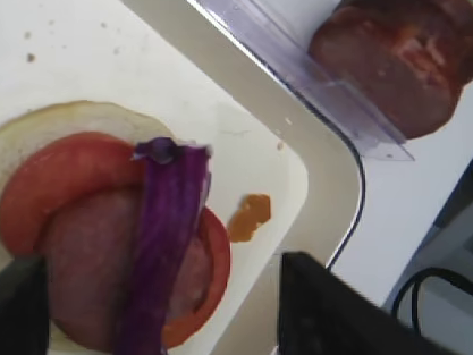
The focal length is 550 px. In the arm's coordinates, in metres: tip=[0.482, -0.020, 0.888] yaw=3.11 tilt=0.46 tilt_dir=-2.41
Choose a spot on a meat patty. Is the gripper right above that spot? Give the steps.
Meat patty: at (87, 239)
Going straight down, the gripper lands at: (97, 240)
Error right in the picture: about -0.003 m
Error up in the picture: about 0.000 m
Picture right, in the arm's axes = (cos(yaw), sin(yaw)) = (cos(3.11), sin(3.11)) = (-1.000, 0.032)
Picture up, in the arm's axes = (-sin(yaw), cos(yaw)) = (-0.032, -1.000)
Move = error right * picture right + error up * picture up = -0.003 * (-1.000, 0.032) + 0.000 * (-0.032, -1.000) = (0.003, 0.000) m
Target = tip + move = (0.482, -0.020) + (0.003, 0.000) = (0.485, -0.020) m
Length of the move = sqrt(0.003^2 + 0.000^2) = 0.003 m
Lined up (within 0.02 m)? 0.003 < 0.02, so yes
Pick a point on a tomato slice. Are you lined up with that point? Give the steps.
Tomato slice: at (83, 163)
Going straight down, the gripper lands at: (97, 240)
Error right in the picture: about -0.003 m
Error up in the picture: about 0.025 m
Picture right, in the arm's axes = (cos(yaw), sin(yaw)) = (cos(3.11), sin(3.11)) = (-1.000, 0.032)
Picture up, in the arm's axes = (-sin(yaw), cos(yaw)) = (-0.032, -1.000)
Move = error right * picture right + error up * picture up = -0.003 * (-1.000, 0.032) + 0.025 * (-0.032, -1.000) = (0.002, -0.025) m
Target = tip + move = (0.482, -0.020) + (0.002, -0.025) = (0.484, -0.045) m
Length of the move = sqrt(0.002^2 + (-0.025)^2) = 0.025 m
Lined up (within 0.02 m)? 0.025 >= 0.02, so no
